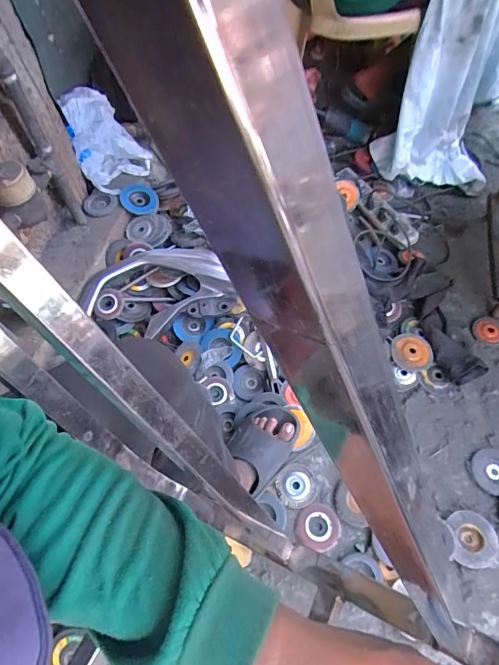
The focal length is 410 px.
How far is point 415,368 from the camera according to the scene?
95.7cm

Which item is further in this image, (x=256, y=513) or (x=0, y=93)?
(x=0, y=93)

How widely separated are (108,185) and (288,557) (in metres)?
1.069

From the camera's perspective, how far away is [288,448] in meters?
0.835

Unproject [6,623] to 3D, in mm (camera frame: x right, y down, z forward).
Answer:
(-111, 133, 186)

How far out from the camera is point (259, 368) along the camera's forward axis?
976mm

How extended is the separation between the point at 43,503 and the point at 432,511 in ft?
2.629

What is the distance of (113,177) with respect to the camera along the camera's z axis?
1.163 meters

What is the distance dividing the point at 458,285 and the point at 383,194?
1.164ft

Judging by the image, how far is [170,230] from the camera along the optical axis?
1.131 meters

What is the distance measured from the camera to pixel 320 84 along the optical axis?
1.616 meters

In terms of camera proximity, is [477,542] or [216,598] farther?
[477,542]

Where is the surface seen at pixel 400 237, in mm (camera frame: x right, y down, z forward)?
(410, -259, 1106)

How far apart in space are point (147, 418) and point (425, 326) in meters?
0.909

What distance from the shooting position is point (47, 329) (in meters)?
0.184

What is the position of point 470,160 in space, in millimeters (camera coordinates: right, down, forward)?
(712, -552, 1308)

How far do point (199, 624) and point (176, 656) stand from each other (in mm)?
18

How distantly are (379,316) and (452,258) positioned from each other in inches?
12.85

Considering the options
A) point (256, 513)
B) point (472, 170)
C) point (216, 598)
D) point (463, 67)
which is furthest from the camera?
point (472, 170)

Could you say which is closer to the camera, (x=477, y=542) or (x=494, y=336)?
(x=477, y=542)

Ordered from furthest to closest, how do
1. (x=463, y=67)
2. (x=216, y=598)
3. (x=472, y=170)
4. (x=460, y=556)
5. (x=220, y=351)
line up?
(x=472, y=170) > (x=463, y=67) > (x=220, y=351) > (x=460, y=556) > (x=216, y=598)

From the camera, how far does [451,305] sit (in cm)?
105.9

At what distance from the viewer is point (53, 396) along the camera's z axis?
33.8 cm
